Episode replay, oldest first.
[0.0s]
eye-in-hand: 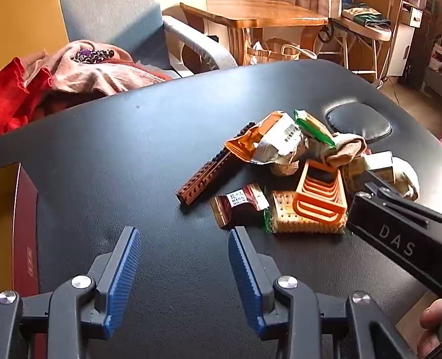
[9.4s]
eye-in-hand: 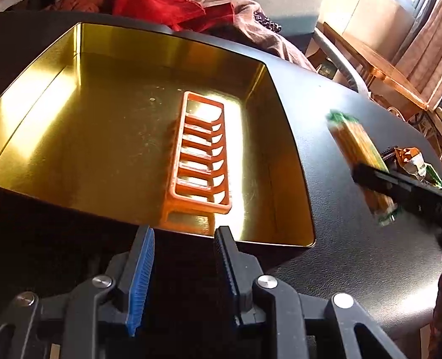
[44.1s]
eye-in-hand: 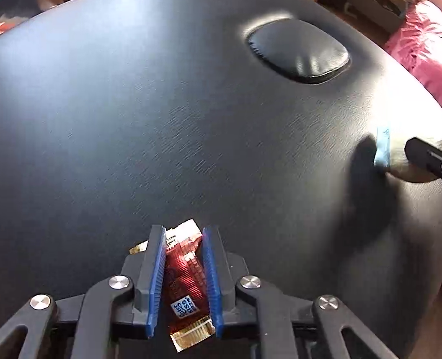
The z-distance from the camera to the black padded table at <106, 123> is 17.0 cm.
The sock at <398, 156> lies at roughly 16.9 cm from the camera.
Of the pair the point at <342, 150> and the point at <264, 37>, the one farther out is the point at <264, 37>.
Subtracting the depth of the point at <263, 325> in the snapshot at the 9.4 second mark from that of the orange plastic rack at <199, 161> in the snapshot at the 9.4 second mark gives 16.2 cm.
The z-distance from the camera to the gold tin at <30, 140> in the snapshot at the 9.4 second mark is 19.7 cm.
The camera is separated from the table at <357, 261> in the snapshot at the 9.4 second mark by 25.4 cm.
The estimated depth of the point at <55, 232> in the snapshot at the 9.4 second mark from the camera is 15.7 cm.
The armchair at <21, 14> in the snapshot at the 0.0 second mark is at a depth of 57.2 cm.
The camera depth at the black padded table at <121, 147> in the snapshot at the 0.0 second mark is 36.5 cm.
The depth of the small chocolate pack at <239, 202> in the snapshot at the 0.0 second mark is 28.0 cm.
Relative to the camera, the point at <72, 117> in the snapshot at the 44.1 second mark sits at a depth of 16.7 cm.
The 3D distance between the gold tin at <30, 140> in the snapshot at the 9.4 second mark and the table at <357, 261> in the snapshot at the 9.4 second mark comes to 36.9 cm.
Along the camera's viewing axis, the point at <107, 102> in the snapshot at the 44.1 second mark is 17.9 cm out.
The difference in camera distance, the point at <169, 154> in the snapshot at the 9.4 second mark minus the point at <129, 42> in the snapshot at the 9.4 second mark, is -5.4 cm.
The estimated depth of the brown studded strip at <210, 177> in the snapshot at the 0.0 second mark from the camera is 30.9 cm.
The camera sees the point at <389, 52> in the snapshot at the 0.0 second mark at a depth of 145.4 cm.
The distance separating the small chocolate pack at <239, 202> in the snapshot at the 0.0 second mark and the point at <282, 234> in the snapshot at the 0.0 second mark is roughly 6.1 cm.
